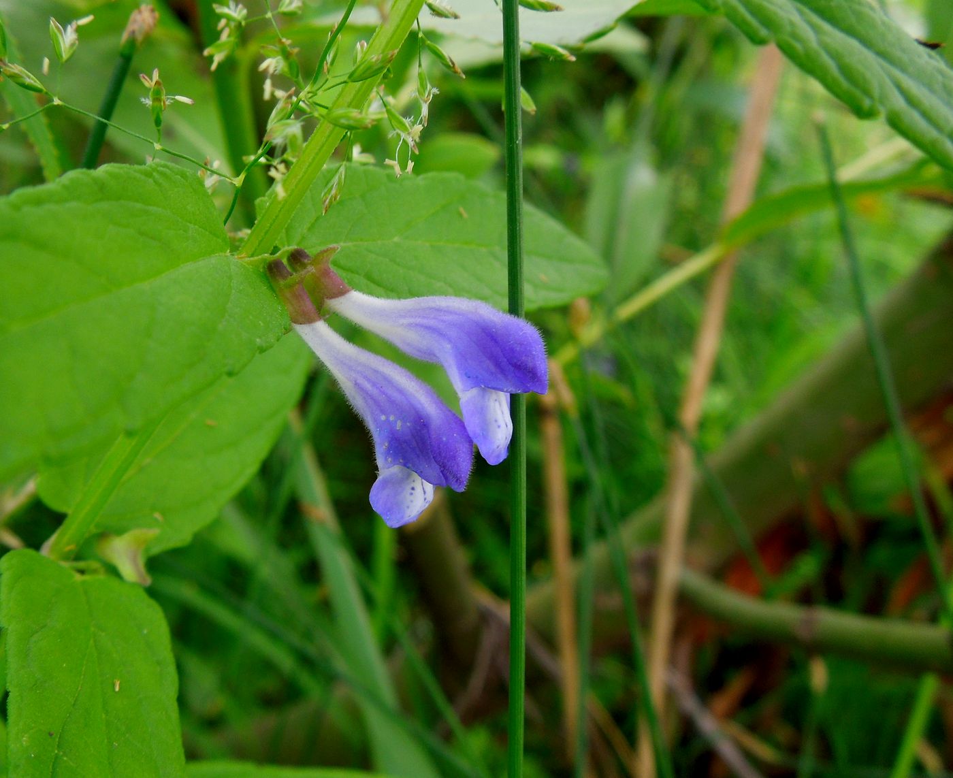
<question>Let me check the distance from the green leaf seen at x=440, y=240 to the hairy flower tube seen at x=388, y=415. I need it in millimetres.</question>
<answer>14 millimeters</answer>
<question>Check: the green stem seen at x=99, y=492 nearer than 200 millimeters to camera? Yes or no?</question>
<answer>Yes</answer>
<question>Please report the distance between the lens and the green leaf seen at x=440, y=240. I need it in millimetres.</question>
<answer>87 millimeters</answer>
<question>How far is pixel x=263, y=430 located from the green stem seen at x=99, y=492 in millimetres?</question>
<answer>19 millimeters</answer>
